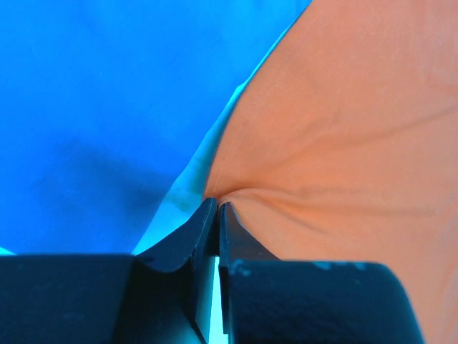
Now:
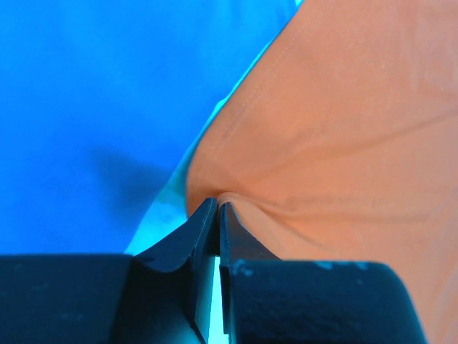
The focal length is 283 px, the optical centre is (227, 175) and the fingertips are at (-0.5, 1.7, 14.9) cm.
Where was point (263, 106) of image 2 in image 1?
[279, 94]
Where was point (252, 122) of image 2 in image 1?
[268, 110]
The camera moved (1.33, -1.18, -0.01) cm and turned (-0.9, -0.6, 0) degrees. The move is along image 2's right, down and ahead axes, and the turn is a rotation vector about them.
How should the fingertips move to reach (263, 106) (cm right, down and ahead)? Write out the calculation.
Match in image 1: (279, 94)
Lens distortion: small
Without the rotation = (279, 94) rotated by (0.9, 0.6, 0) degrees = (282, 89)
Parallax in x = 282 - 263 = 19 px
Pixels from centre = 282 - 227 = 55 px
Depth = (focal length * move right - pixels from centre * move ahead) / parallax = (283 * 1.33 - 55 * (-0.01)) / 19 = (376.39 - (-0.55)) / 19 = 376.94 / 19 = 19.8 cm
Right of the camera = (x - centre x) * depth / focal length = (263 - 227) * 19.8 / 283 = 2.5 cm
Down from the camera = (y - centre y) * depth / focal length = (106 - 175) * 19.8 / 283 = -4.8 cm
Offset = (right, down, depth) - fingertips = (2.5, -4.8, 19.8) - (-0.5, 1.7, 14.9) = (3.0, -6.5, 4.9) cm
Between the fingers? no
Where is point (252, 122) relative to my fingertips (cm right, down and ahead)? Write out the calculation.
Match in image 1: (268, 110)
Lens distortion: small
Without the rotation = (268, 110) rotated by (0.9, 0.6, 0) degrees = (271, 105)
Parallax in x = 271 - 252 = 19 px
Pixels from centre = 271 - 227 = 44 px
Depth = (focal length * move right - pixels from centre * move ahead) / parallax = (283 * 1.33 - 44 * (-0.01)) / 19 = (376.39 - (-0.44)) / 19 = 376.83 / 19 = 19.8 cm
Right of the camera = (x - centre x) * depth / focal length = (252 - 227) * 19.8 / 283 = 1.7 cm
Down from the camera = (y - centre y) * depth / focal length = (122 - 175) * 19.8 / 283 = -3.7 cm
Offset = (right, down, depth) - fingertips = (1.7, -3.7, 19.8) - (-0.5, 1.7, 14.9) = (2.2, -5.4, 4.9) cm
Between the fingers? no
